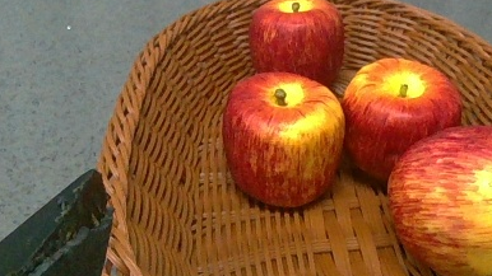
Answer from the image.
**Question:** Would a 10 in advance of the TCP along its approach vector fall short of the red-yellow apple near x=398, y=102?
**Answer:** No.

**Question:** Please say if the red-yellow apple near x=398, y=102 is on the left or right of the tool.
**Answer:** To line up with the red-yellow apple near x=398, y=102, the gripper must shift right.

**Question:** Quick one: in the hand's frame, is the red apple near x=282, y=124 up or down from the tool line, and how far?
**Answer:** The gripper's vertical error to the red apple near x=282, y=124, expressed in its own frame, is 3.4 in down.

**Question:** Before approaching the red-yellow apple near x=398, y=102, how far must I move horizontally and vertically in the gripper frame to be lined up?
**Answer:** The alignment correction needed for the red-yellow apple near x=398, y=102 in gripper coordinates is 2.5 in to the right and 3.2 in down.

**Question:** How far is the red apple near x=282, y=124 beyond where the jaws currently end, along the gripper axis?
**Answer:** Counting only the direction the gripper points, the red apple near x=282, y=124 is ahead of the jaw tips by 5.3 in.

